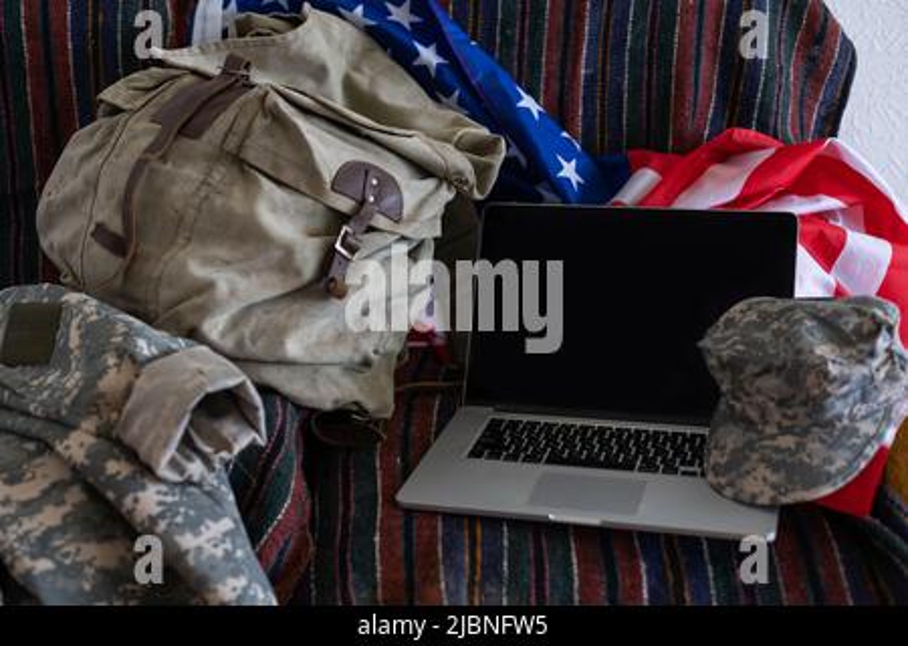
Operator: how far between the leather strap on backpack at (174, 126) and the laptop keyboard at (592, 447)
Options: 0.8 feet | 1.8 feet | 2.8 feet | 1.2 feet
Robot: 1.8 feet
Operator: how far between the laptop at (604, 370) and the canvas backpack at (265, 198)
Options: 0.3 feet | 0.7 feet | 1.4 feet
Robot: 1.4 feet
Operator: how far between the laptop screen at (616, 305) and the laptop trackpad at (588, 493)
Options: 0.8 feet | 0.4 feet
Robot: 0.8 feet
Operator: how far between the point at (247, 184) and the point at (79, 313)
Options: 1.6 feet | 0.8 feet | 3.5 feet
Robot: 0.8 feet
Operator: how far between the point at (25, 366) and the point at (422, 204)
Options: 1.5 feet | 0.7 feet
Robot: 1.5 feet
